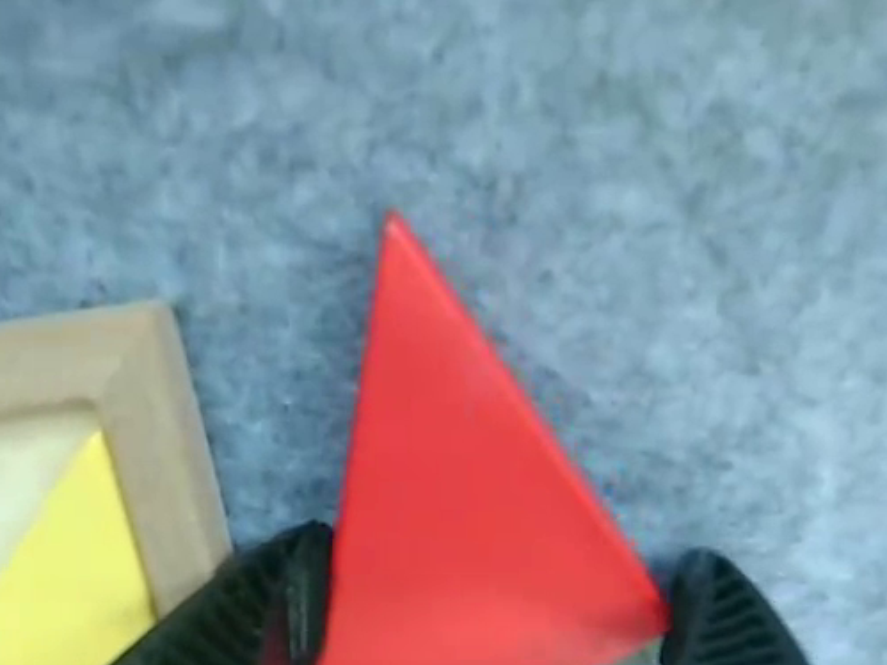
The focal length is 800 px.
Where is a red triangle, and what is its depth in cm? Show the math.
Position in the image: (487, 585)
Endpoints: (340, 522), (645, 570)
Size in pixels = sqrt((645 - 340)**2 + (570 - 522)**2) = 309 px
Actual size ~ 4.1 cm
Depth = focal length * actual size / size in pixels = 800 * 4.1 / 309 = 10.6 cm
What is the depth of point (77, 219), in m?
0.101
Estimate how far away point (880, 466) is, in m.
0.110
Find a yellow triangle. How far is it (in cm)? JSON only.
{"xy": [61, 612], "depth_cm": 11.1}
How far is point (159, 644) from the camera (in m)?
0.093
